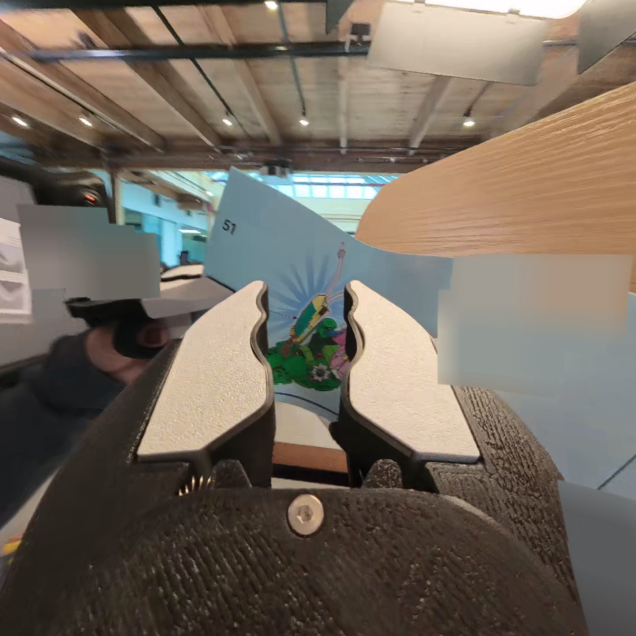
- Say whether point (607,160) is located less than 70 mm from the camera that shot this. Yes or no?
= No
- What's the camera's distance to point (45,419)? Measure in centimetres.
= 24.6
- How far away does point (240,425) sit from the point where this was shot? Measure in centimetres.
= 6.8
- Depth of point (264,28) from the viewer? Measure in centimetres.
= 296.9
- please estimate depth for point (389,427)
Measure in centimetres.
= 6.9
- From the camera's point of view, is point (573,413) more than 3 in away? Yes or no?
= Yes
